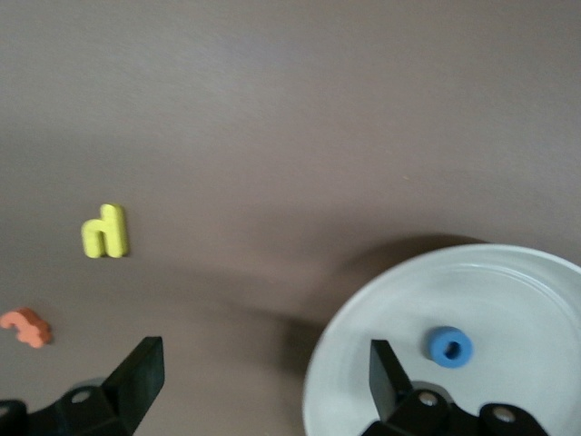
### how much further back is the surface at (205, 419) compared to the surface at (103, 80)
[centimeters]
3.6 centimetres

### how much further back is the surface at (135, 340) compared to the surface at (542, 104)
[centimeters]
3.9 centimetres

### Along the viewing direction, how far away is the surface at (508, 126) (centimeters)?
20.1 centimetres

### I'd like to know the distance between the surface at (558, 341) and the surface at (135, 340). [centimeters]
27.2 centimetres

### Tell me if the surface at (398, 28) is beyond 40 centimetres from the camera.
no

